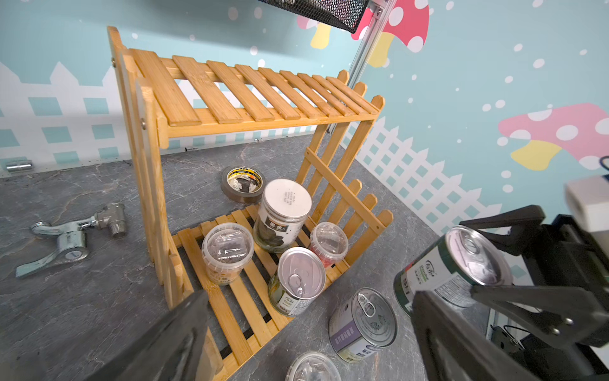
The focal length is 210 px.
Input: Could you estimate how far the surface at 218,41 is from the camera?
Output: 17.8 in or so.
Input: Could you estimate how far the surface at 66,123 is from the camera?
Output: 14.7 in or so.
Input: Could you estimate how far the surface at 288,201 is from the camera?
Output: 13.7 in or so.
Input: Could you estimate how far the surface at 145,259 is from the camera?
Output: 12.8 in or so.
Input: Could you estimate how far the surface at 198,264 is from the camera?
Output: 13.0 in or so.
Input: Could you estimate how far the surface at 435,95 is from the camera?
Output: 25.4 in or so.
